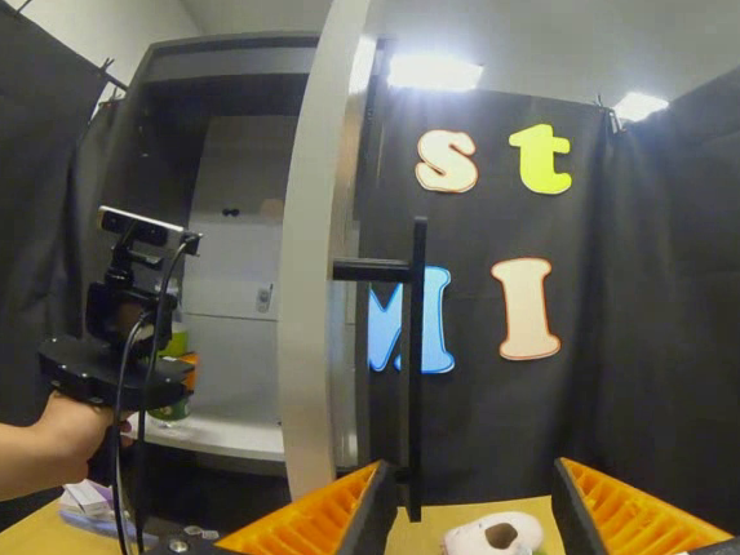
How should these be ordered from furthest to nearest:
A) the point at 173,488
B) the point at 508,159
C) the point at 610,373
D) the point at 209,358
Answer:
the point at 508,159
the point at 610,373
the point at 209,358
the point at 173,488

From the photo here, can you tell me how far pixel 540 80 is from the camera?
1669mm

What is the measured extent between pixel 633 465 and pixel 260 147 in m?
1.187

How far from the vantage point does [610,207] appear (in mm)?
1031

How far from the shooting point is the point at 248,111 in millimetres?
765

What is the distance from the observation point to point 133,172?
1.806 ft

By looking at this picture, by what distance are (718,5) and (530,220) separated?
162.3cm

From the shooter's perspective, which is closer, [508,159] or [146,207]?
[146,207]

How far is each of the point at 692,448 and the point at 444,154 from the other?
1.074m

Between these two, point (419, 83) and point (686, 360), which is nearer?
point (686, 360)

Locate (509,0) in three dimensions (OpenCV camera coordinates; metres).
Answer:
(0.530, -1.446, 1.411)

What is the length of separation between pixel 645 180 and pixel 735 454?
846 mm

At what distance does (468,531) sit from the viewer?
573 mm

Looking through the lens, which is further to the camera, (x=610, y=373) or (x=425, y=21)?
(x=425, y=21)

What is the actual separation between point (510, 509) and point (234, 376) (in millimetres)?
691

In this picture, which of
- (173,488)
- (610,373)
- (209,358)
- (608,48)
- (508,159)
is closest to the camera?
(173,488)

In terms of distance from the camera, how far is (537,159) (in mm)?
1104

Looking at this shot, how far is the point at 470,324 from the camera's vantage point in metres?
1.004

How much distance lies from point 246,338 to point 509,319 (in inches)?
25.18

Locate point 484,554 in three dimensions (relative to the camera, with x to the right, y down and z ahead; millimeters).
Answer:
(149, 506, 506)

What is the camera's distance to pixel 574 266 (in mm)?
1016

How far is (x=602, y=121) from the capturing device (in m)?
1.124

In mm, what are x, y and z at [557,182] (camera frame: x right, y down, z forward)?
(531, -319, 1082)
